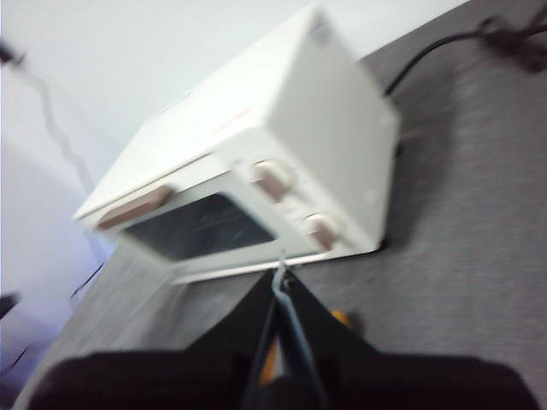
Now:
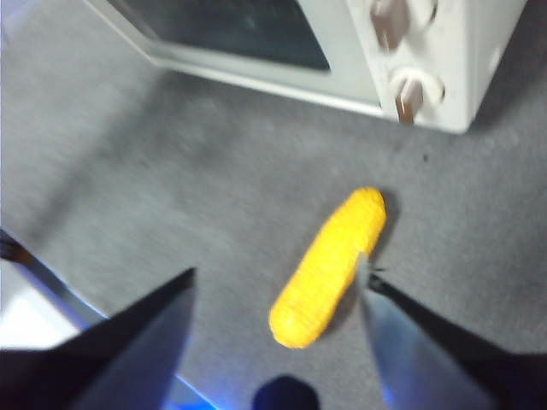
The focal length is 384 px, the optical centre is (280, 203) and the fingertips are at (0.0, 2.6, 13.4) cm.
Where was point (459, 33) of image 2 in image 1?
[315, 181]
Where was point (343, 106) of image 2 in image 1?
[299, 262]
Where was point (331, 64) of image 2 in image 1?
[277, 234]
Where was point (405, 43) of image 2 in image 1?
[294, 198]
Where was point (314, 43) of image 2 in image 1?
[258, 223]
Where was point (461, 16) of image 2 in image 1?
[306, 169]
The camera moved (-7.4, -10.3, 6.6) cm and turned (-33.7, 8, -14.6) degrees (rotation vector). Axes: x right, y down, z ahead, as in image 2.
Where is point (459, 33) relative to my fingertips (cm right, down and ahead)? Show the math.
Match in image 1: (315, 181)
Lens distortion: small
Without the rotation = (315, 181) rotated by (33.7, -8, 14.6) degrees = (302, -77)
Disparity in x = 302 - 459 = -157 px
Pixels from centre = 302 - 280 = 22 px
Depth = (focal length * move right - pixels from centre * move ahead) / disparity = (384 * (-7.4) - 22 * 6.6) / (-157) = (-2841.6 - 145.2) / (-157) = -2986.8 / (-157) = 19.0 cm
Right of the camera = (x - centre x) * depth / focal length = (459 - 280) * 19.0 / 384 = 8.9 cm
Down from the camera = (y - centre y) * depth / focal length = (33 - 203) * 19.0 / 384 = -8.4 cm
From the fingertips = (right, down, depth) - fingertips = (8.9, -8.4, 19.0) - (0.0, 2.6, 13.4) = (8.9, -11.0, 5.6) cm
Is that point where the fingertips would close? no
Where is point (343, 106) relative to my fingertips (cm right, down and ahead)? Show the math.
Match in image 1: (299, 262)
Lens distortion: small
Without the rotation = (299, 262) rotated by (33.7, -8, 14.6) degrees = (258, 22)
Disparity in x = 258 - 343 = -85 px
Pixels from centre = 258 - 280 = -22 px
Depth = (focal length * move right - pixels from centre * move ahead) / disparity = (384 * (-7.4) - (-22) * 6.6) / (-85) = (-2841.6 - (-145.2)) / (-85) = -2696.4 / (-85) = 31.7 cm
Right of the camera = (x - centre x) * depth / focal length = (343 - 280) * 31.7 / 384 = 5.2 cm
Down from the camera = (y - centre y) * depth / focal length = (106 - 203) * 31.7 / 384 = -8.0 cm
From the fingertips = (right, down, depth) - fingertips = (5.2, -8.0, 31.7) - (0.0, 2.6, 13.4) = (5.2, -10.6, 18.3) cm
Is that point where the fingertips would close? no
